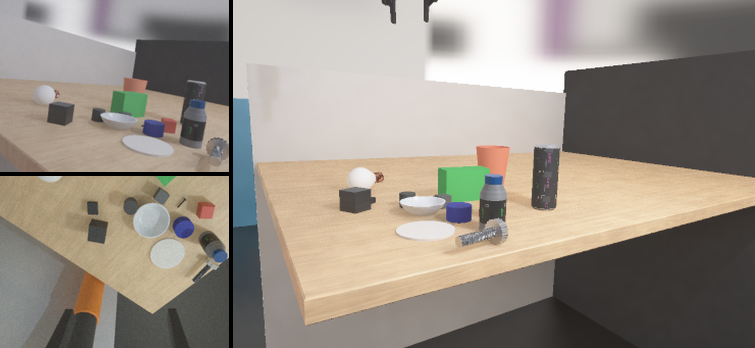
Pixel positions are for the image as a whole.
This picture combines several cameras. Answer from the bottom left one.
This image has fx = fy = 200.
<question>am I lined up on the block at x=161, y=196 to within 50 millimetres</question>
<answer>no</answer>
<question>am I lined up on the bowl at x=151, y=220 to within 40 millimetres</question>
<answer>no</answer>
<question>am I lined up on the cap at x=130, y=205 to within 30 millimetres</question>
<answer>yes</answer>
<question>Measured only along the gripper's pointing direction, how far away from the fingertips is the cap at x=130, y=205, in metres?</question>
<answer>The cap at x=130, y=205: 0.338 metres.</answer>
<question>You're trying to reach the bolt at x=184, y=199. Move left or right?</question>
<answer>Right, as far as I can tell.</answer>
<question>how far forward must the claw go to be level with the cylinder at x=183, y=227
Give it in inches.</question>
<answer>I'd say 13.6 inches.</answer>
